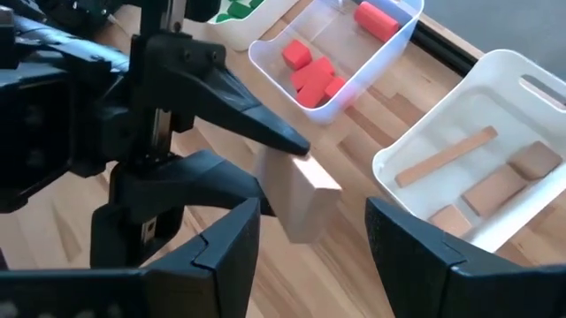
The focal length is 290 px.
In terms of distance from the camera, does the surface at x=294, y=18 exceed the surface at x=348, y=136?
Yep

Does the camera see the surface at x=437, y=283 at a greater distance than the surface at x=37, y=246?
Nope

Straight-line distance, the surface at x=348, y=136 to the surface at x=468, y=45? Round it.
Approximately 20 centimetres

